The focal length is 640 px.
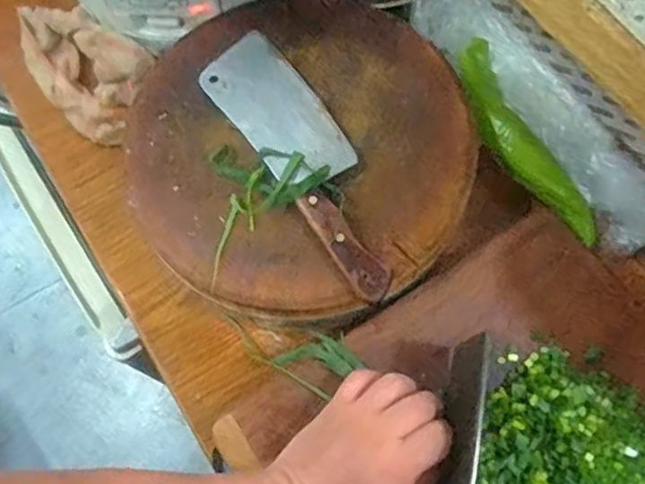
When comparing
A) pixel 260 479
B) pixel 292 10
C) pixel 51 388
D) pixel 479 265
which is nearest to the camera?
pixel 260 479

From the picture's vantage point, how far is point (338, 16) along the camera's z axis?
0.62 metres

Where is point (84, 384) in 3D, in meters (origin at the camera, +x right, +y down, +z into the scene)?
(-0.502, 0.300, 1.345)

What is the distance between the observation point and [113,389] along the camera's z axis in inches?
52.80

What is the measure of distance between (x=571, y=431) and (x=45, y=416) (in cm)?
114.5

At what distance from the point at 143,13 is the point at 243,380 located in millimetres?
352

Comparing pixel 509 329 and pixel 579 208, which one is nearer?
pixel 509 329

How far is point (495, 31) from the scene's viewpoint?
62.9 centimetres

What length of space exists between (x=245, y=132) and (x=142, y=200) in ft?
0.34

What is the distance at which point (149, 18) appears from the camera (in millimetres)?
605

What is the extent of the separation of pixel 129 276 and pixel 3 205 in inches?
39.25

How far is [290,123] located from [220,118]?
6.2 cm

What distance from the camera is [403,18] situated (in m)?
0.60

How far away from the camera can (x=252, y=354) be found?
0.57m

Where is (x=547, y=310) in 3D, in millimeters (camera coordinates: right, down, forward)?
(188, 57, 533)

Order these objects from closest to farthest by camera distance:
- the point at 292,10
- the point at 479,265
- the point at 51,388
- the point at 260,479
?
the point at 260,479 → the point at 479,265 → the point at 292,10 → the point at 51,388

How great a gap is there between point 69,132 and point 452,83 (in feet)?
1.25

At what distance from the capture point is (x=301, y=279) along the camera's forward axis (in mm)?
505

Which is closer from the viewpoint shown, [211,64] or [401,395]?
[401,395]

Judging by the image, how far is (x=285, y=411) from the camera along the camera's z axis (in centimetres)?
51.5

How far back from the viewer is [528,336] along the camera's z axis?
20.73 inches

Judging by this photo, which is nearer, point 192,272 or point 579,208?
point 192,272

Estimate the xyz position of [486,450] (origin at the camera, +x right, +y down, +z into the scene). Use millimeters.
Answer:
(124, 157, 482)
